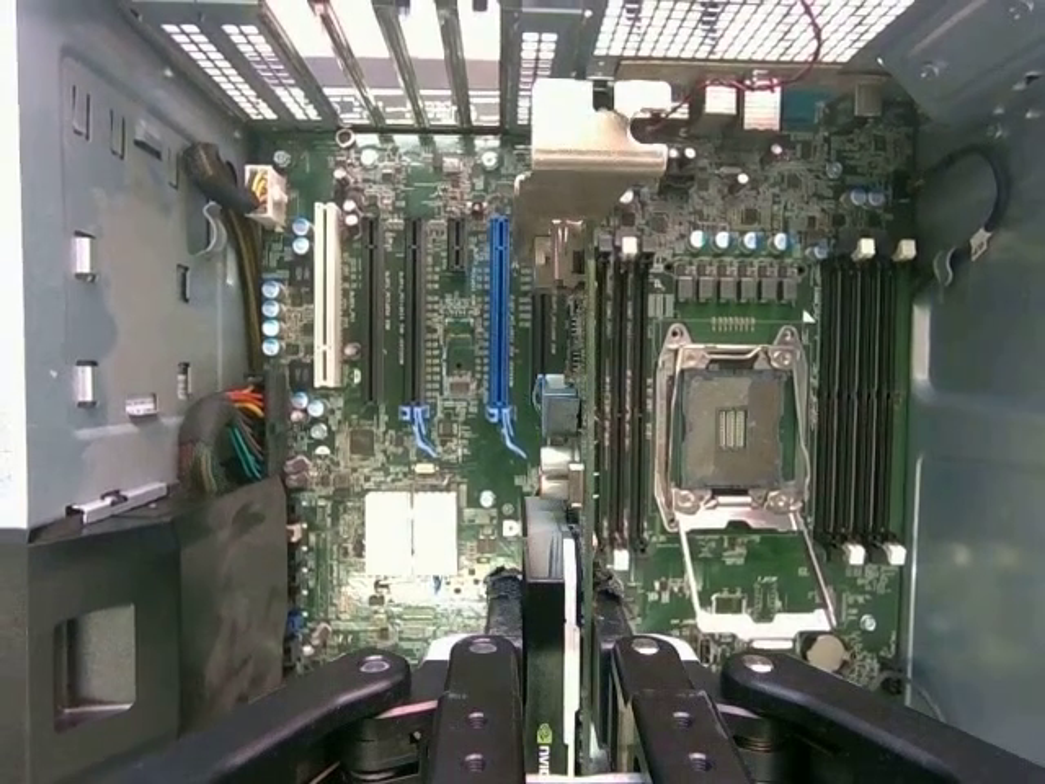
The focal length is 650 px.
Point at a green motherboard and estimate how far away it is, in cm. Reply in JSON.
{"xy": [443, 541], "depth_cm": 31.2}
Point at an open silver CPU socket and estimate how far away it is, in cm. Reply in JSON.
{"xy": [727, 425], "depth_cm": 31.9}
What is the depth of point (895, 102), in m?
0.312
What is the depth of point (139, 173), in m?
0.221
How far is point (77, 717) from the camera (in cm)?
18.1
